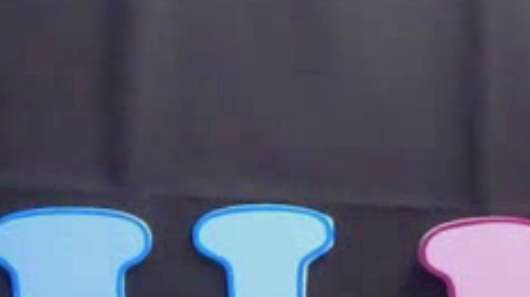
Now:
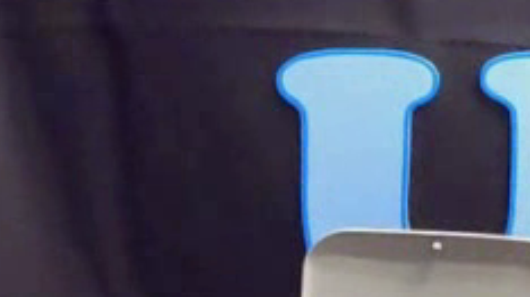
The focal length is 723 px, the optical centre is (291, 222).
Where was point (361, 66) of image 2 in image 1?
[71, 227]
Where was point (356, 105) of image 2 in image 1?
[67, 267]
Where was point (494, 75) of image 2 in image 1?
[209, 232]
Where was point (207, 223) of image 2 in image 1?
out of view
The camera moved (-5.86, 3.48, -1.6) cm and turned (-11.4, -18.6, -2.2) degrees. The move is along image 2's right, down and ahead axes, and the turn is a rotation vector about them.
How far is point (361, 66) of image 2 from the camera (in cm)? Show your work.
In image 1: (71, 227)
Lens distortion: too large to triangulate
Depth by eye ≈ 72.4 cm
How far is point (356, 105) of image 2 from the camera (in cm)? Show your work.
In image 1: (67, 267)
Lens distortion: too large to triangulate
Depth by eye ≈ 73.5 cm
